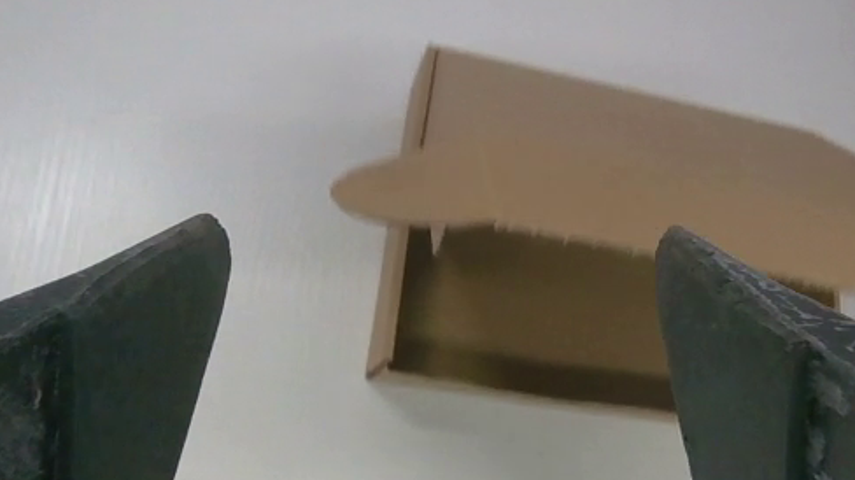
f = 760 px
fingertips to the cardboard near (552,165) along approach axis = 8.4 centimeters
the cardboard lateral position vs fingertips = right by 3.4 centimeters
